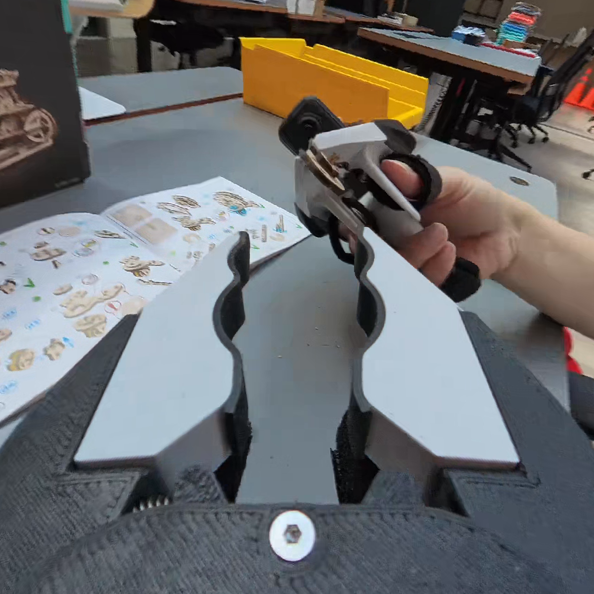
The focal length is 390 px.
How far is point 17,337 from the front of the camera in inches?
9.21

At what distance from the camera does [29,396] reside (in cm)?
21.1

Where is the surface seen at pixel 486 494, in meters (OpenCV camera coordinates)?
(0.029, 0.029, 0.060)

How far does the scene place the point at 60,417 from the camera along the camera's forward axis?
73 millimetres

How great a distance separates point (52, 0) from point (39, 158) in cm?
12.2

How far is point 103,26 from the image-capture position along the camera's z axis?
13.727 ft

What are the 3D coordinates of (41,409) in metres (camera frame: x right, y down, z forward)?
(-0.047, 0.020, 0.074)

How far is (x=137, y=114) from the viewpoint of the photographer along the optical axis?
1.796ft

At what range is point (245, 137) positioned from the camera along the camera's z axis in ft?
1.825

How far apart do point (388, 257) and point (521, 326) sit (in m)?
0.283

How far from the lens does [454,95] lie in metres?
2.391

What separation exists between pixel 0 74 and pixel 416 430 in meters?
0.363

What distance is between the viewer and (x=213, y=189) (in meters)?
0.420

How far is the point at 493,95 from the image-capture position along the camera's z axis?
9.229 feet

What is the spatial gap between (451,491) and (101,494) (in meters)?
0.053

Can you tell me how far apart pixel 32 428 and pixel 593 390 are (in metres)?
0.564

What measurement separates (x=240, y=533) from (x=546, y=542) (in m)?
0.042

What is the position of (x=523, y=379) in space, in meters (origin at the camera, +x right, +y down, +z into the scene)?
(0.045, 0.015, 0.077)
